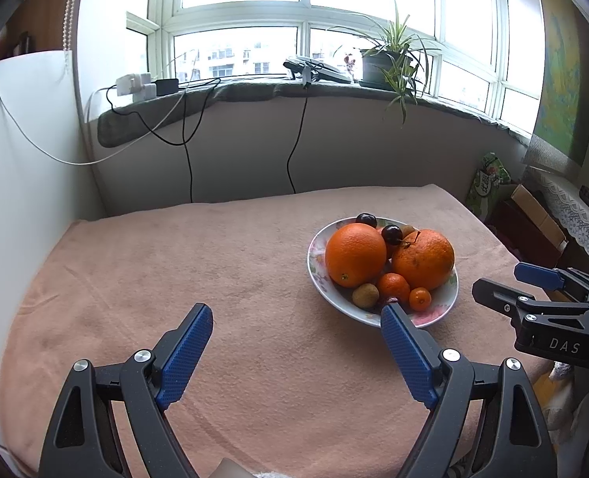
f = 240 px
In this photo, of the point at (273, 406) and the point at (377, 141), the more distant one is the point at (377, 141).
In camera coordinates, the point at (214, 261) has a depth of 29.8 centimetres.
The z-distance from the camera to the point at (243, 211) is 38.9 centimetres.
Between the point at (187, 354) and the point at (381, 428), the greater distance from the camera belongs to the point at (381, 428).
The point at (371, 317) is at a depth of 20.7 centimetres.
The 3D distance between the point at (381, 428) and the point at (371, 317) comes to 10.3 centimetres.
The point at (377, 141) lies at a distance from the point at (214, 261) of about 48.5 centimetres.
